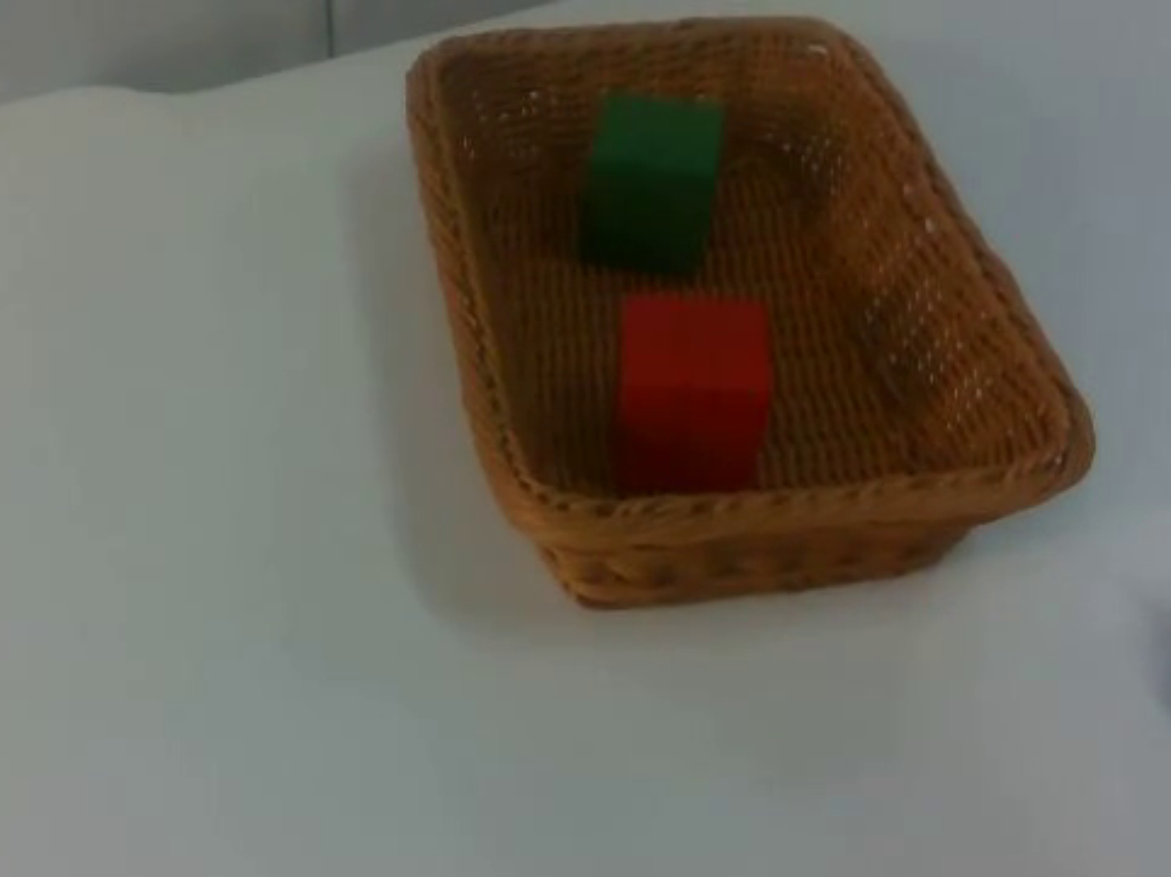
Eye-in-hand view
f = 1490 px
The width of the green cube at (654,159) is 1.9 inches.
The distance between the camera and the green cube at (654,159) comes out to 22.8 inches.
